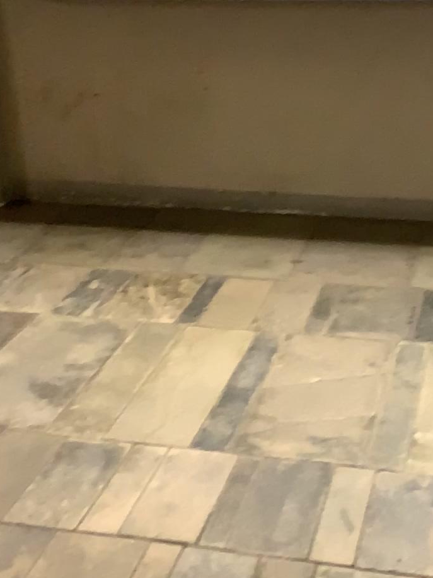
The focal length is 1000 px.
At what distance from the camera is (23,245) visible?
332 cm

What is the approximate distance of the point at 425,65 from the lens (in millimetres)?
3128

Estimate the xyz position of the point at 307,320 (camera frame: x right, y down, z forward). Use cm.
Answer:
(24, 9, 267)

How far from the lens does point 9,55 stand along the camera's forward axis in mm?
3523

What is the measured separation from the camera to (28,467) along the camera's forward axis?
2.09 metres

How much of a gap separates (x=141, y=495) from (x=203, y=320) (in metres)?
0.80

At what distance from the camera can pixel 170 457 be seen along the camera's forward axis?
2.09 m

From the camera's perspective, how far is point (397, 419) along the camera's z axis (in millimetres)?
2178

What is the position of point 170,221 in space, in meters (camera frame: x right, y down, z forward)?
(-0.16, -0.23, 3.45)

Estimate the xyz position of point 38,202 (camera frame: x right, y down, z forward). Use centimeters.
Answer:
(-65, -32, 369)

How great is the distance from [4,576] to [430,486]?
2.68 ft

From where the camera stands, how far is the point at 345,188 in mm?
3363

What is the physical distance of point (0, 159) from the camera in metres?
3.66

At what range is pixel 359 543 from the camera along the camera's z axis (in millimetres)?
1800
